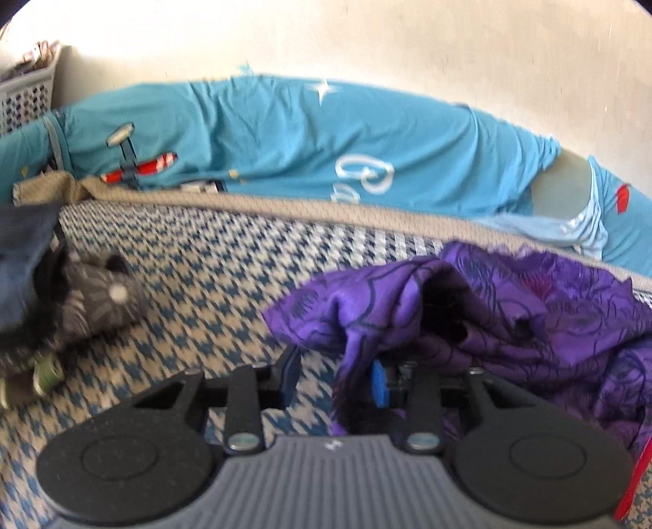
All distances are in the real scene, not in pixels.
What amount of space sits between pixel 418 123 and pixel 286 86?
182 mm

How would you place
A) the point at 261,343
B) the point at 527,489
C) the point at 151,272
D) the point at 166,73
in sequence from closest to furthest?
the point at 527,489 < the point at 261,343 < the point at 151,272 < the point at 166,73

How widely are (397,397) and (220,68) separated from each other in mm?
526

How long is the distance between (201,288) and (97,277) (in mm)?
102

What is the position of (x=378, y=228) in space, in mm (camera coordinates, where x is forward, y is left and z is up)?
(374, -57, 66)

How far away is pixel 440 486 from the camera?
0.152 ft

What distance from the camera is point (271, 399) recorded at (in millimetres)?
93

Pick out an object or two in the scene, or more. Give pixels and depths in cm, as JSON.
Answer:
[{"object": "houndstooth bed cover", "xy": [212, 261], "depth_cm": 30.0}]

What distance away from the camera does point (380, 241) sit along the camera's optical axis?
35.6 centimetres

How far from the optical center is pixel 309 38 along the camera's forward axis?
352 mm

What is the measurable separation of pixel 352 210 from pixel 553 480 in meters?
0.36

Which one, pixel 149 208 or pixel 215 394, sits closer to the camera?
pixel 215 394

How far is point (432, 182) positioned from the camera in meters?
0.38

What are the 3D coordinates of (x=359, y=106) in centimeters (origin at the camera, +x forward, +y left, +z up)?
(34.8, -3.4, 22.6)

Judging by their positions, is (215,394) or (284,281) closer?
(215,394)

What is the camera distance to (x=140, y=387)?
184 millimetres

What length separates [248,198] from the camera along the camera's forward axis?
1.231 ft

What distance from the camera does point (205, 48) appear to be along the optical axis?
0.36 meters
